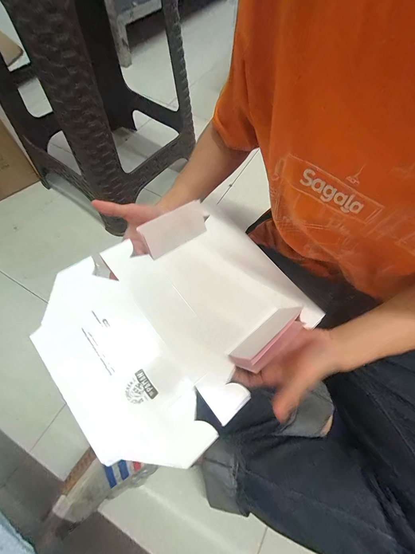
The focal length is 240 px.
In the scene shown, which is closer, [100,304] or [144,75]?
[100,304]

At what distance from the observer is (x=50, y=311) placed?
0.302 m

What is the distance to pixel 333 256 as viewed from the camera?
32.5cm

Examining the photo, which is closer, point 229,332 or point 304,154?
point 304,154

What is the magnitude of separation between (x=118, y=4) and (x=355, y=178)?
1150mm

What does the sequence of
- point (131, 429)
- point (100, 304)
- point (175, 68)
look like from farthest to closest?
point (175, 68) → point (100, 304) → point (131, 429)

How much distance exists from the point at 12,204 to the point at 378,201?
2.805 ft

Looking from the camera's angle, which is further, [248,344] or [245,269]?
[245,269]

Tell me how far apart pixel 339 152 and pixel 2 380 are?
0.725 meters

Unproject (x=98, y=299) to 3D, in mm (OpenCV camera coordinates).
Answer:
(-150, 30, 324)

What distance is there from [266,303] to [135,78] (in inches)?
49.34

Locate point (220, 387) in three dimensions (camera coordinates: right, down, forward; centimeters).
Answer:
(1.7, 14.4, 30.6)

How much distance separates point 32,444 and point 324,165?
0.596m

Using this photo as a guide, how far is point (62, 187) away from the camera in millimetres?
669

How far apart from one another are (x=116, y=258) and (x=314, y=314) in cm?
32.0

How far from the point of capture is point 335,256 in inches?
12.74

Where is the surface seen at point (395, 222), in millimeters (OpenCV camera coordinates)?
(194, -56, 243)

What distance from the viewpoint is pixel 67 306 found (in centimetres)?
31.0

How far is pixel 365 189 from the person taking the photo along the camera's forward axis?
0.778ft

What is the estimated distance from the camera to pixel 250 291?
0.385 m

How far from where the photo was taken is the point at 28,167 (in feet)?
2.170

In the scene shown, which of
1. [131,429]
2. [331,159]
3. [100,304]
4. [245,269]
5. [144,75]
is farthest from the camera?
[144,75]

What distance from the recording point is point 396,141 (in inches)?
7.74
